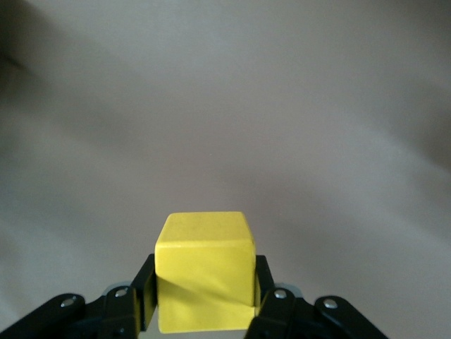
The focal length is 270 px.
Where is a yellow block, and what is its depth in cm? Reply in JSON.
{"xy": [204, 248], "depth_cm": 13.3}
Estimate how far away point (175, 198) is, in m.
0.487
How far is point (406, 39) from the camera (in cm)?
39.3
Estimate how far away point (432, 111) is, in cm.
41.6
